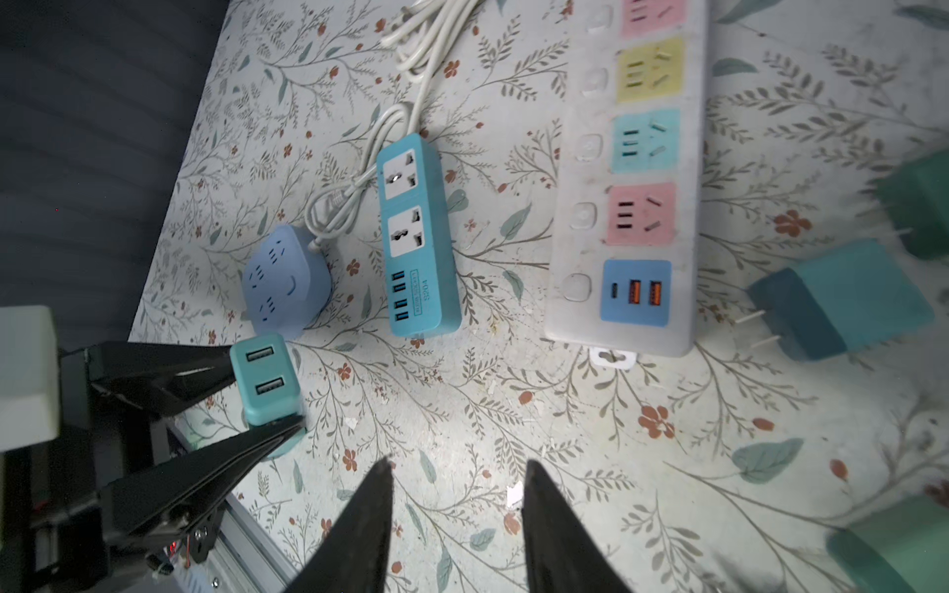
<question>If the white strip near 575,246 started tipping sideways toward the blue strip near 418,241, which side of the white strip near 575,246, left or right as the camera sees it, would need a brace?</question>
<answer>left</answer>
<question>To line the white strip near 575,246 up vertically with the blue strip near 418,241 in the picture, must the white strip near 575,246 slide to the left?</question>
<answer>yes</answer>
